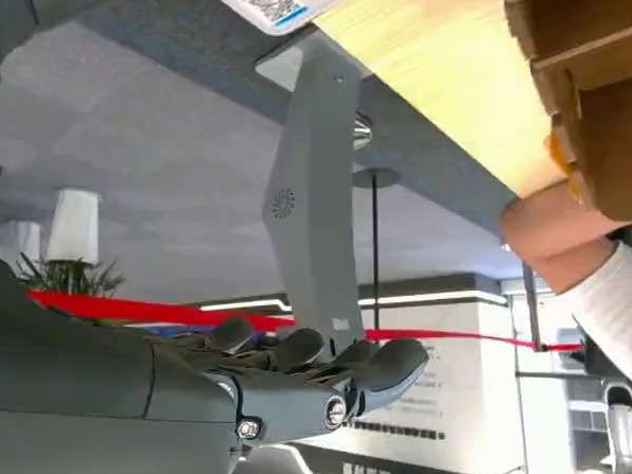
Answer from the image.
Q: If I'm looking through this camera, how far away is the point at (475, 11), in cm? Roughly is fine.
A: 27 cm
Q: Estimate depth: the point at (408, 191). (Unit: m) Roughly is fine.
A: 2.80 m
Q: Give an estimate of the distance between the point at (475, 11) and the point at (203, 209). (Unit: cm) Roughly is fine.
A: 295 cm
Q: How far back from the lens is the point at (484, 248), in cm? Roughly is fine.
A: 427 cm
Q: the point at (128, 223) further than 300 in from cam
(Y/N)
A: N
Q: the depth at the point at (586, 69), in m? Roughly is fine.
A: 0.20 m
